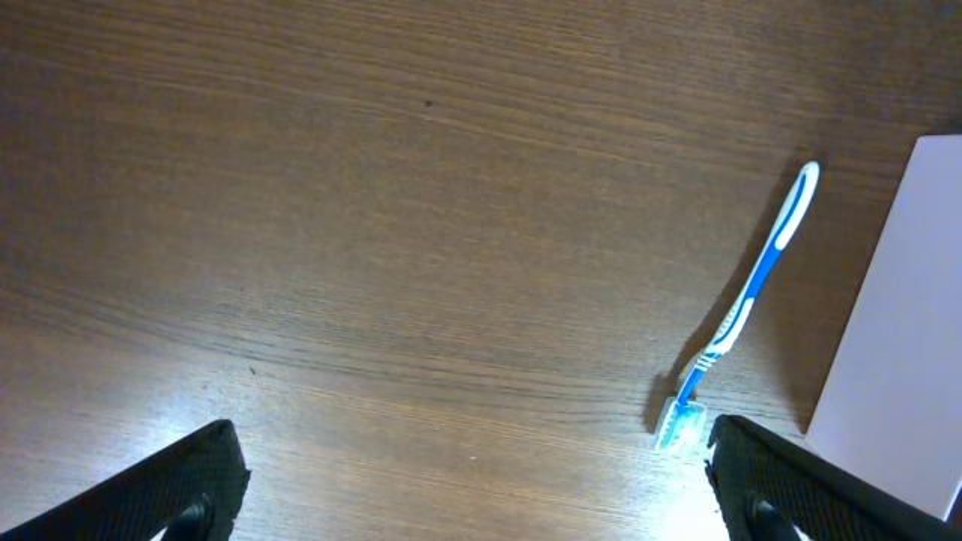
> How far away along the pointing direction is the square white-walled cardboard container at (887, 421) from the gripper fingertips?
Approx. 0.112 m.
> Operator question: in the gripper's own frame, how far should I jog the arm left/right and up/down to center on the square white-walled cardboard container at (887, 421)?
Right: 0.201 m and down: 0.100 m.
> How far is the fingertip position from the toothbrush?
Approx. 0.249 m.
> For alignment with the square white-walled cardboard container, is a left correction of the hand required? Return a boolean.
False
